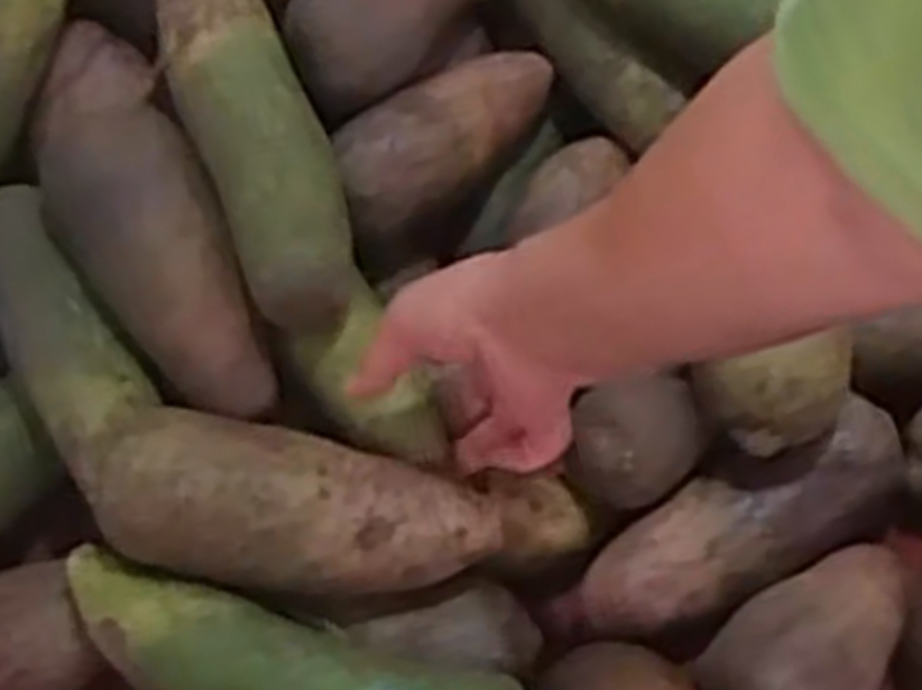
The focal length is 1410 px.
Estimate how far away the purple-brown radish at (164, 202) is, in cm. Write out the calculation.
Endpoints: (65, 32), (258, 417)
Actual size ~ 20.4 cm
Apparent size = sqrt((258 - 65)**2 + (417 - 32)**2) = 431 px
Distance = focal length * actual size / apparent size = 1410 * 20.4 / 431 = 66.7 cm
